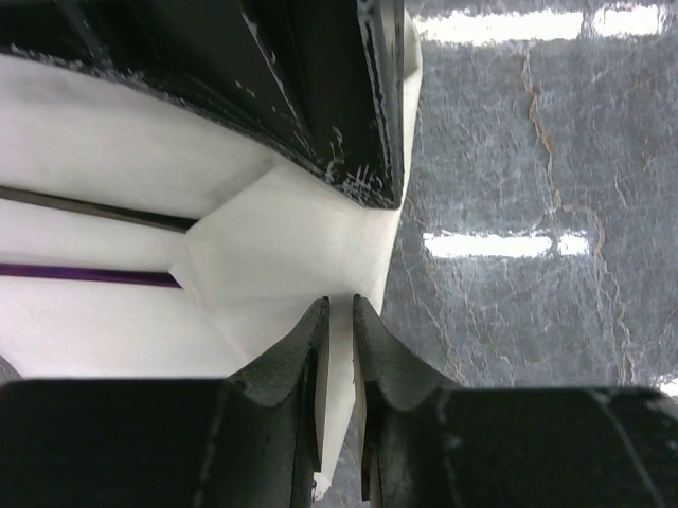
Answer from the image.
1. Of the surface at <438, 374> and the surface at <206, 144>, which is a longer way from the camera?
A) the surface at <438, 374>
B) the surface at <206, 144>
B
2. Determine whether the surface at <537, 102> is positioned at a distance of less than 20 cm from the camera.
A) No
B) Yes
B
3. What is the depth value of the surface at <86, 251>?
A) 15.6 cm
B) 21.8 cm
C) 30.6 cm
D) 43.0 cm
A
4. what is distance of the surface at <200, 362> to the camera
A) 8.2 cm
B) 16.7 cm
B
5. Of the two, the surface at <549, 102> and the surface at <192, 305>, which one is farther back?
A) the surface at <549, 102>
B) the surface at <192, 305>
B
